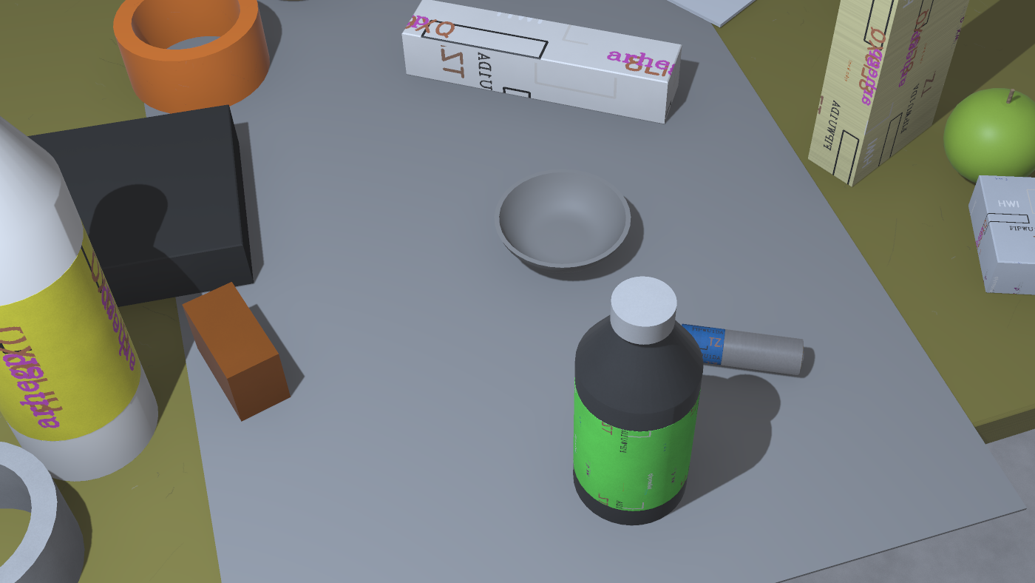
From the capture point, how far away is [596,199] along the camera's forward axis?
80.4 centimetres

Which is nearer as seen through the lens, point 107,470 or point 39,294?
point 39,294

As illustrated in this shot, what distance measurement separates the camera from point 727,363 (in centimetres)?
72.3

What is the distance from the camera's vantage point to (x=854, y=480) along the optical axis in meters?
0.681

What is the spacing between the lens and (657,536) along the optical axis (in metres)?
0.662

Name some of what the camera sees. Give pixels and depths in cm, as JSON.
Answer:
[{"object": "box", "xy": [543, 60], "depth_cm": 86.0}, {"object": "battery", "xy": [749, 349], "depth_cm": 71.6}]

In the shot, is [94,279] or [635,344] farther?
[94,279]

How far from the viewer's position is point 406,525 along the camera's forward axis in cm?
66.9

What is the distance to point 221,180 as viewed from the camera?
0.791m

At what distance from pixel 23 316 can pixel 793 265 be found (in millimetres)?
448

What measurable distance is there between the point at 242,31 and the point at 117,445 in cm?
32.3

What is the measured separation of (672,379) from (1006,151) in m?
0.331

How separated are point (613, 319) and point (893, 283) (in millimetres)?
273

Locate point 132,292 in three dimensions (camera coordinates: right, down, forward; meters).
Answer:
(-0.235, 0.001, 0.766)

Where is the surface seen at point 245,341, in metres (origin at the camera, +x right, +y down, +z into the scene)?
(-0.152, 0.028, 0.701)

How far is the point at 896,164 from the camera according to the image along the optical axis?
33.08 inches

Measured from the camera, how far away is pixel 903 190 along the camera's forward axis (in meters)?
0.824

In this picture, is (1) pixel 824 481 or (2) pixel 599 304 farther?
(2) pixel 599 304
